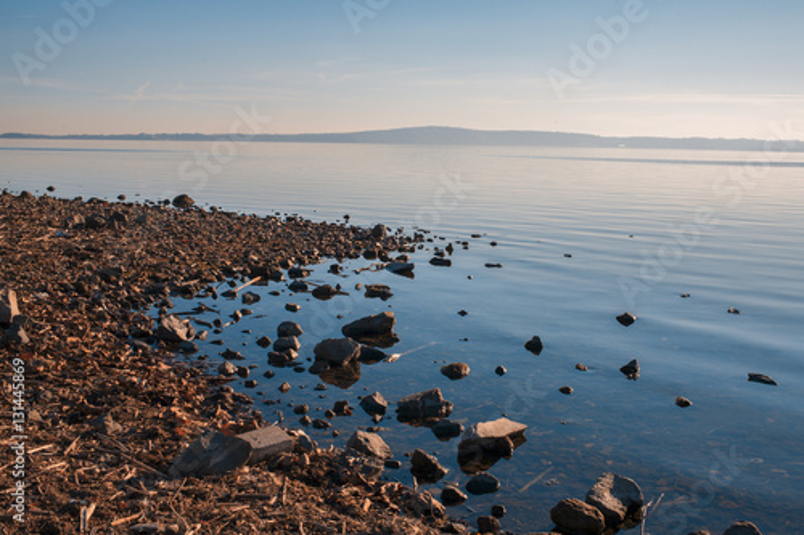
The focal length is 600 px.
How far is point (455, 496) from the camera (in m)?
7.723
